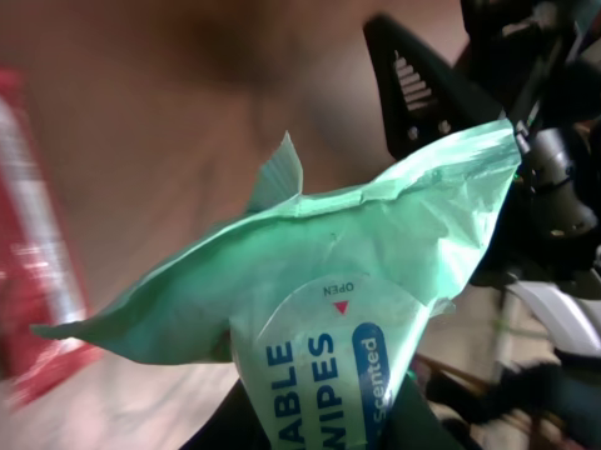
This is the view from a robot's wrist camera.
Checking the point at (x=297, y=103) against the point at (x=374, y=406), the farther from the camera turns out to be the point at (x=297, y=103).
Measured in 3D, the distance from the point at (x=550, y=174) to the point at (x=89, y=39) is 0.28 meters.
From the look of it, the point at (x=89, y=39) is 0.26 meters from the camera.
In this image, the depth of the point at (x=239, y=146) is roughly 0.34 meters.
Between the point at (x=134, y=384) and the point at (x=550, y=174), the greater distance from the camera belongs to the point at (x=134, y=384).
Seen from the camera, the point at (x=344, y=125) lies at a depth of 0.42 meters.
